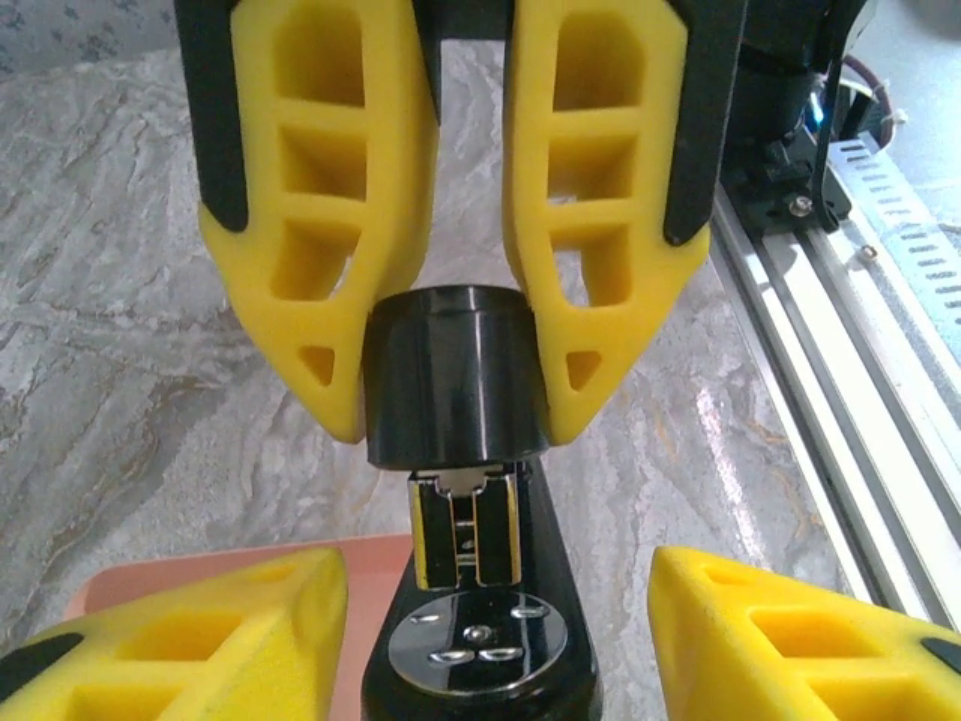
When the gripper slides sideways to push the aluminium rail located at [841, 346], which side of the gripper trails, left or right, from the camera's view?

Left.

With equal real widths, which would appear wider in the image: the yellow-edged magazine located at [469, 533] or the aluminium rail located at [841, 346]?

The yellow-edged magazine.

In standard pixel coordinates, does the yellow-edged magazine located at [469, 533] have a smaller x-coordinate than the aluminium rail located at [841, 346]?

Yes.

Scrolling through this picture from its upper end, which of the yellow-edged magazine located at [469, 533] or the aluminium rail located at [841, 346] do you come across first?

The aluminium rail.

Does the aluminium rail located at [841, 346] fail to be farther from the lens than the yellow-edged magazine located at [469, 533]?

No.

